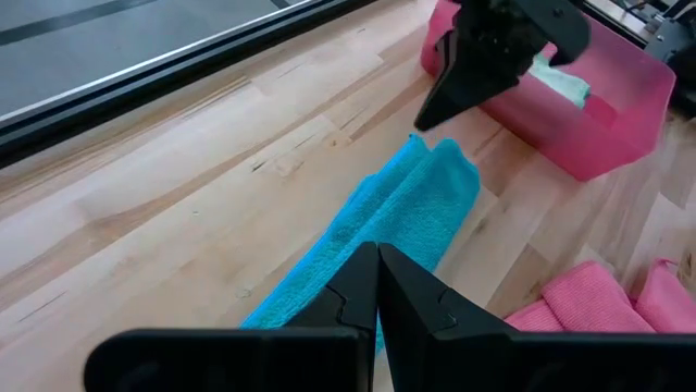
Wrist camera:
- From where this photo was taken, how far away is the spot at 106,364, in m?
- The spot at 106,364 sits about 0.034 meters away.
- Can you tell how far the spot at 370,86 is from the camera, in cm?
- I'd say 37.4 centimeters.
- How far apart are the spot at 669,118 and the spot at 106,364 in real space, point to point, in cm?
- ~66.5 centimeters
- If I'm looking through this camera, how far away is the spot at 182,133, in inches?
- 11.5 inches from the camera.
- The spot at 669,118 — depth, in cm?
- 48.7 centimeters, roughly.
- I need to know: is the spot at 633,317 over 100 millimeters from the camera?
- yes
